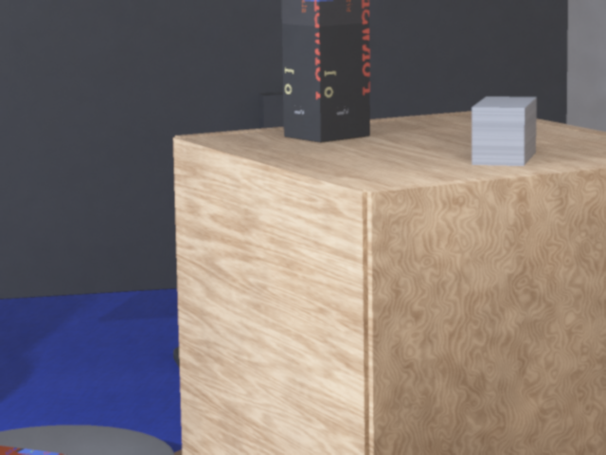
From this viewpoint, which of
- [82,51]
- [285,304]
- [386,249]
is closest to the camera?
[386,249]

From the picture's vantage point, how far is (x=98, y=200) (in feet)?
5.937

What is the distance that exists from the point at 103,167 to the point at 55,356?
0.244 metres

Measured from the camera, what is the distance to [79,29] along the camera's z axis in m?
1.776

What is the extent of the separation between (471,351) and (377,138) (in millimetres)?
232

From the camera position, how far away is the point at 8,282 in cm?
180.5

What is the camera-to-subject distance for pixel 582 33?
4.221 m

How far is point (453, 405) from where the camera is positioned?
45.89 inches

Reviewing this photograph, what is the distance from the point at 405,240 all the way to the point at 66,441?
22.34 inches

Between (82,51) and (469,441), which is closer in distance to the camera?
(469,441)

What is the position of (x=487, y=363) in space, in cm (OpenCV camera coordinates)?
(11.6, 8.6, 117.2)

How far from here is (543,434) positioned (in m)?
1.202

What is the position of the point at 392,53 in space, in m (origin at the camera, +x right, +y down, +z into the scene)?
(0.089, -0.172, 1.846)

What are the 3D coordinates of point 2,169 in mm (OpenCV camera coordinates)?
(-288, -56, 1785)

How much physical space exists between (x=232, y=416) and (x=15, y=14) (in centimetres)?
59.7

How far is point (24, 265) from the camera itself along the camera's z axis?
1.806 meters

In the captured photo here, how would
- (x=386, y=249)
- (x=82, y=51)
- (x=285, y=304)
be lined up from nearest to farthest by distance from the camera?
(x=386, y=249)
(x=285, y=304)
(x=82, y=51)

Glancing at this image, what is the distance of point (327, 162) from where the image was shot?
123.5 cm

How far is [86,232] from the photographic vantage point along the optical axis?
181.3 cm

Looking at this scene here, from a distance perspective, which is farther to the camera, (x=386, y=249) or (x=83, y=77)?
(x=83, y=77)

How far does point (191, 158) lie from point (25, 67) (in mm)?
482

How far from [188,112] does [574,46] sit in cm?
255.0
